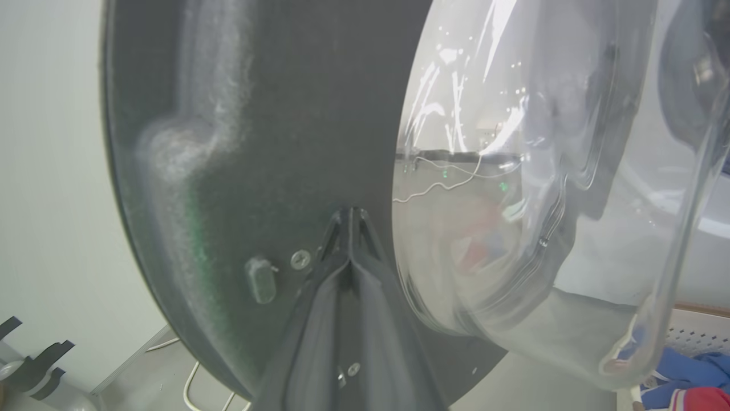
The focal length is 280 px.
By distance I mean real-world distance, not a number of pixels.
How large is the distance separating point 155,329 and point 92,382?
147 mm

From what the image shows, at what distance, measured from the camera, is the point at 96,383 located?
0.558 m

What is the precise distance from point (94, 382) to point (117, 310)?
16.0 cm

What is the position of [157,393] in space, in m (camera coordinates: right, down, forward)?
(-0.474, 0.455, 0.616)

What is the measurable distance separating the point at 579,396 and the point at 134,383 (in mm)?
947

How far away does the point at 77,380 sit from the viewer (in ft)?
1.730

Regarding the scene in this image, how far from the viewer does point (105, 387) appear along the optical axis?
600 mm

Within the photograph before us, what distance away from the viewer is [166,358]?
27.65 inches

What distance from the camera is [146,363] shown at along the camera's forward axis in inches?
27.23

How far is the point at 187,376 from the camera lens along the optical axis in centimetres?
64.9

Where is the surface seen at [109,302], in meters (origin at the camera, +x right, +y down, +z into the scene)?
(-0.527, 0.221, 0.560)

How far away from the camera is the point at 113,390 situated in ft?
2.061

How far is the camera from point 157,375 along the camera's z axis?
2.169 feet

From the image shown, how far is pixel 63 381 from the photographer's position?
0.505m

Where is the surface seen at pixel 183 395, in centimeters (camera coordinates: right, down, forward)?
(-40.1, 44.8, 60.4)
